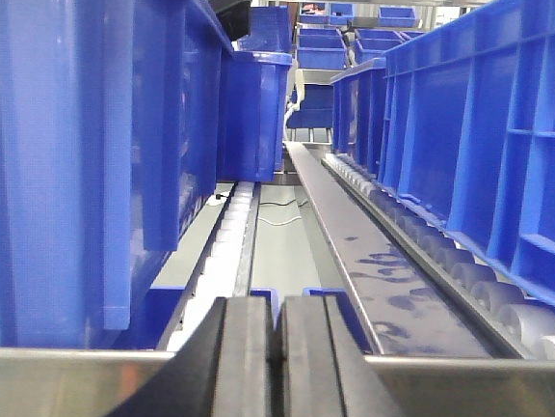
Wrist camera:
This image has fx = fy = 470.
[request] Checking: how far is the roller track at (450,261) from my camera right now in cm?
[reply] The depth is 34.9 cm.
[request] farther from camera: pixel (490,5) than pixel (419,235)? (Y/N)
[reply] N.
[request] Pick the nearer of pixel (355,411) and pixel (437,148).
[reply] The nearer one is pixel (355,411).
[request] What's the 3D distance pixel (437,148) to the roller track at (450,261) in cm?
[reply] Best guess: 11.6 cm.
